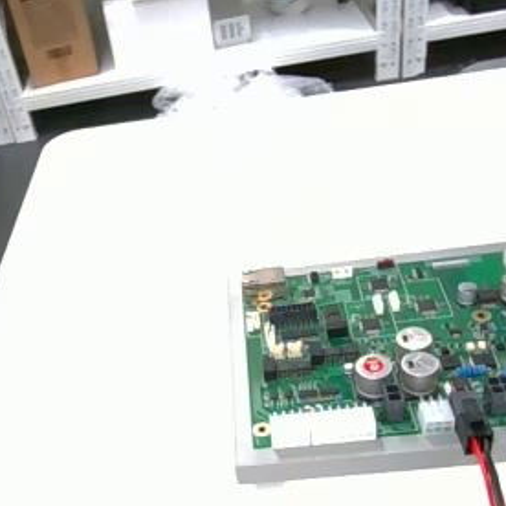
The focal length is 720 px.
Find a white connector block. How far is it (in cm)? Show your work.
Position in the image: (431, 418)
Endpoints: (418, 416), (453, 416)
Apparent size = 453 - 418 = 35 px
Physical size ≈ 1.6 cm
Depth = focal length × physical size / apparent size = 720 × 1.6 / 35 = 32.9 cm
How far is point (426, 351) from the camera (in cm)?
37.4
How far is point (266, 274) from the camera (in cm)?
45.3
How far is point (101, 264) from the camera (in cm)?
77.3
